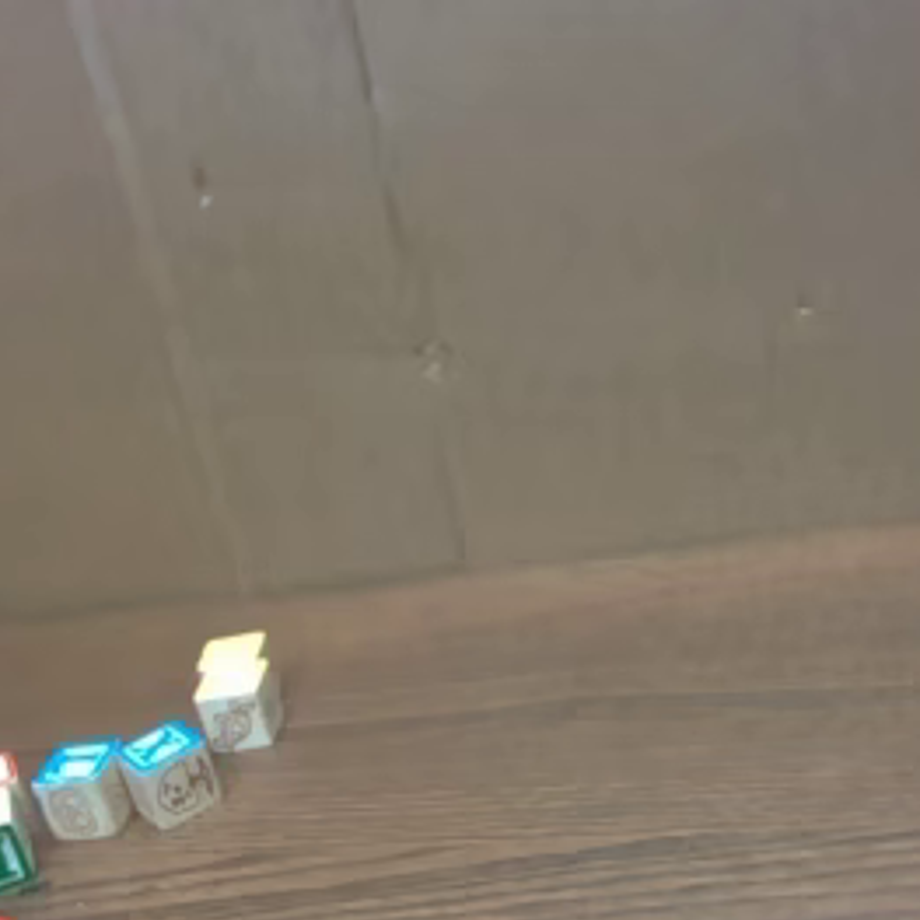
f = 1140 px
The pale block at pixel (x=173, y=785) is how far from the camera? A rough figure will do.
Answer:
47 cm.
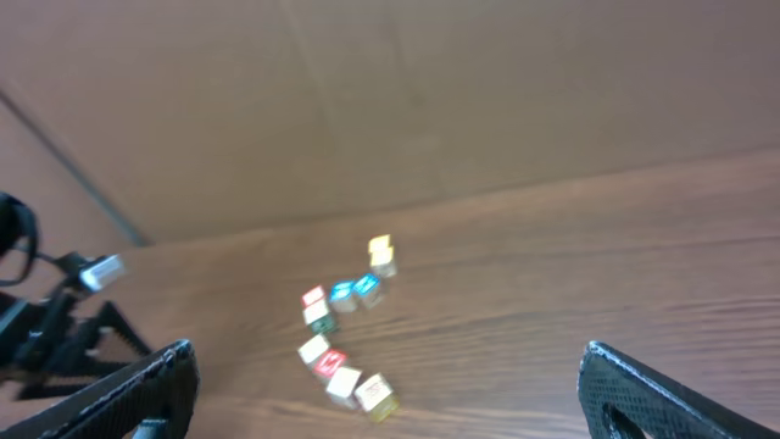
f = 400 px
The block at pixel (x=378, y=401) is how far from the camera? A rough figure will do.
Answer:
41 cm.
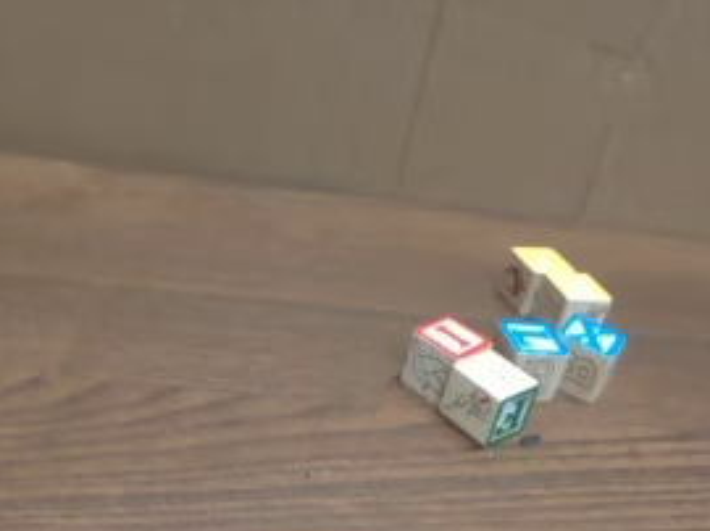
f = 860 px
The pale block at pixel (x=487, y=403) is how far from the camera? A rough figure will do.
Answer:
39 cm.
